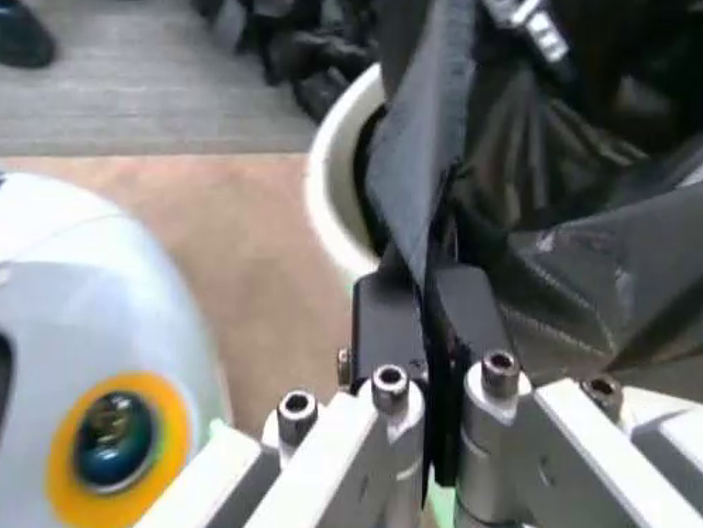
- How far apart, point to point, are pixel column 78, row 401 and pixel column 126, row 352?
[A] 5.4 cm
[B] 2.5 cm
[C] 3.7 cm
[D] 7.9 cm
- [C]
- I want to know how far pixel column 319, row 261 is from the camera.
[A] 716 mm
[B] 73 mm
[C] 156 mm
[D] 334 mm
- [A]
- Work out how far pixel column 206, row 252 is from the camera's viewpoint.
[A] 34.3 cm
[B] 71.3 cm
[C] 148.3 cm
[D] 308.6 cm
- [B]
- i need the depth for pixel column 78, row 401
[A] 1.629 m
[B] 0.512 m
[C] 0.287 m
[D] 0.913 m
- [C]
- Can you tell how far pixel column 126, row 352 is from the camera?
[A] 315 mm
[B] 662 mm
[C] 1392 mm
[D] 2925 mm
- [A]
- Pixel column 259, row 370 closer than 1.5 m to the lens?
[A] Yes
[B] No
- [A]
